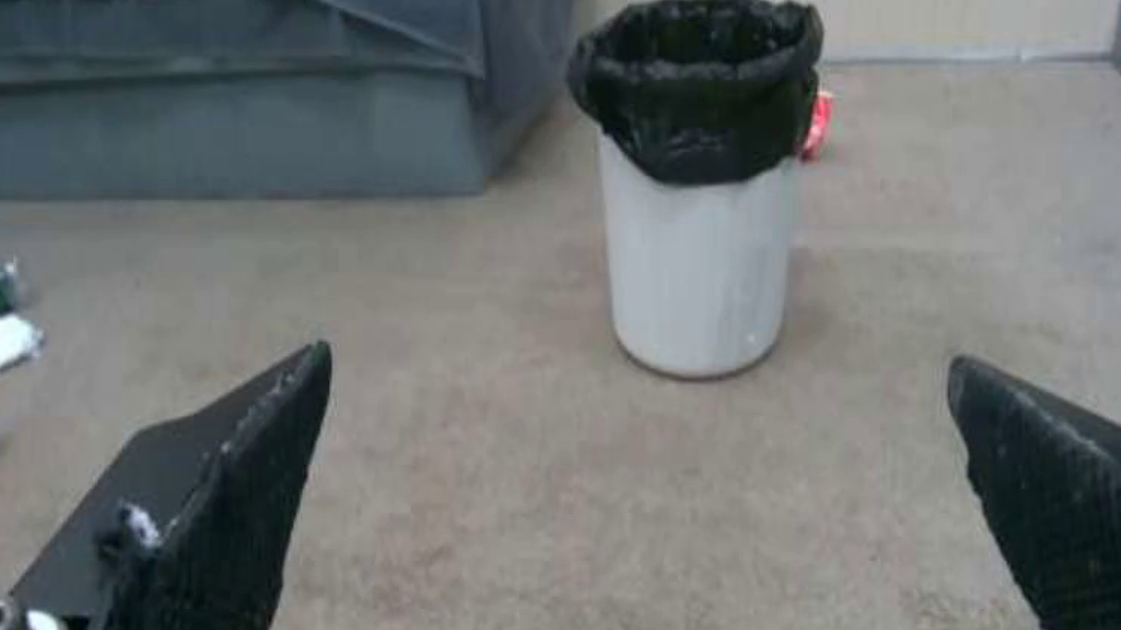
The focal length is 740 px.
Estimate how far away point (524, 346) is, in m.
0.885
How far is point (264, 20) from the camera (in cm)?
118.4
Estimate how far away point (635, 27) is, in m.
0.836
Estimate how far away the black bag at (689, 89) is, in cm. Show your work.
Actual span: about 23.7 cm
Edge pixels: (571, 89), (816, 89)
Span in the image = 816 - 571 = 245 px
Depth = focal length * actual span / span in the image = 740 * 23.7 / 245 = 71.6 cm
